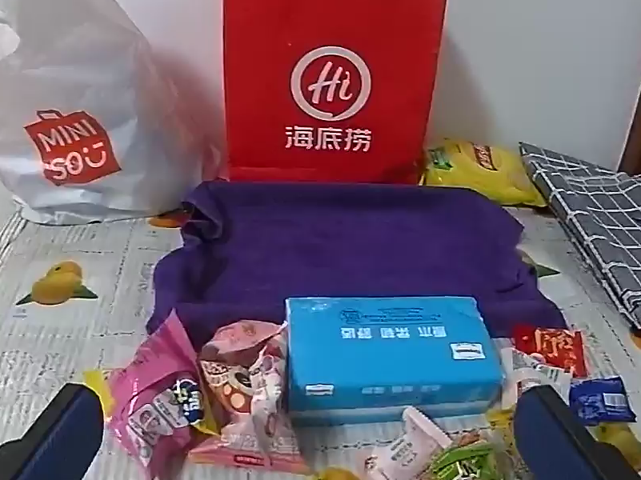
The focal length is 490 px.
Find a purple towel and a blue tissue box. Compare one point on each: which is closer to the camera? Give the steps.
Purple towel: pixel (257, 243), depth ≈ 51.9 cm
Blue tissue box: pixel (363, 355), depth ≈ 33.3 cm
Depths: 33.3 < 51.9
Answer: blue tissue box
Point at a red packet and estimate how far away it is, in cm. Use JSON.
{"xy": [558, 348], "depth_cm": 39.0}
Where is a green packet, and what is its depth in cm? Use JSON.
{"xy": [466, 478], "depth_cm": 27.2}
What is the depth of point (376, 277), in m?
0.485
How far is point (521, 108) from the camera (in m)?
0.673
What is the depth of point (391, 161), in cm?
55.6
